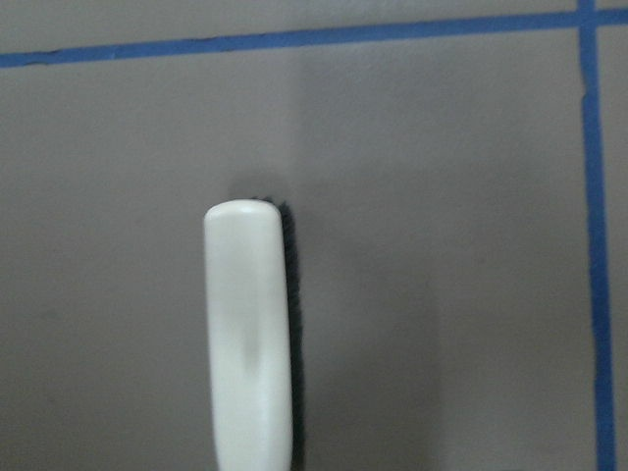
- farther target (the spot at pixel (x=224, y=217), the spot at pixel (x=130, y=336)): The spot at pixel (x=130, y=336).
- farther of the spot at pixel (x=201, y=392) and the spot at pixel (x=217, y=328): The spot at pixel (x=201, y=392).
- the spot at pixel (x=282, y=306) depth estimate: 24.0 cm.
